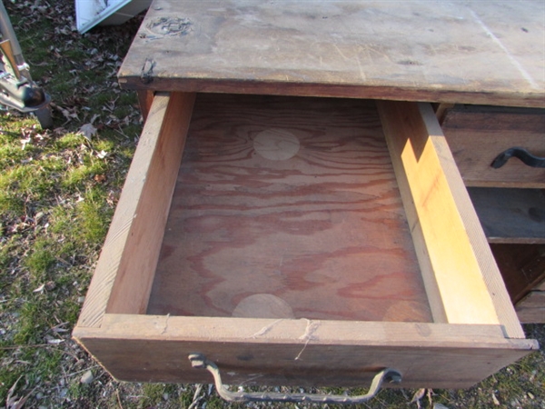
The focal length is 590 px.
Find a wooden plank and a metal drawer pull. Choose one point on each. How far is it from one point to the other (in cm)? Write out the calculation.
Wooden plank: pixel (300, 351), depth ≈ 50.8 cm
Metal drawer pull: pixel (292, 397), depth ≈ 50.7 cm
Offset in the image plane ≈ 4.0 cm
Depth offset = 50.8 - 50.7 = 0.1 cm
Distance = √(offset in the image plane² + depth offset²) = √(4.0² + 0.1²) = 4.0 cm
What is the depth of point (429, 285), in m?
0.66
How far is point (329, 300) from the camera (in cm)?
65.3
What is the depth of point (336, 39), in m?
0.71
